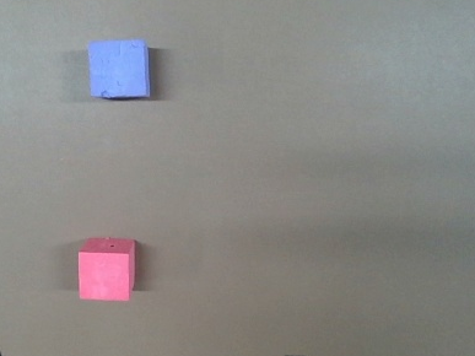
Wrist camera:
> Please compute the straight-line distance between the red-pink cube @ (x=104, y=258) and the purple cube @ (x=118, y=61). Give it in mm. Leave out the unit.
223
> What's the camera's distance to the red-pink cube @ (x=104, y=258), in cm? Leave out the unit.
55.8
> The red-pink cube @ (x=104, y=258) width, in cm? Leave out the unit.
6.5
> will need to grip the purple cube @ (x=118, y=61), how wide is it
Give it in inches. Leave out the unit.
2.5
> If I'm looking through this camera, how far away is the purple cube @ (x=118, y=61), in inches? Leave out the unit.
20.3
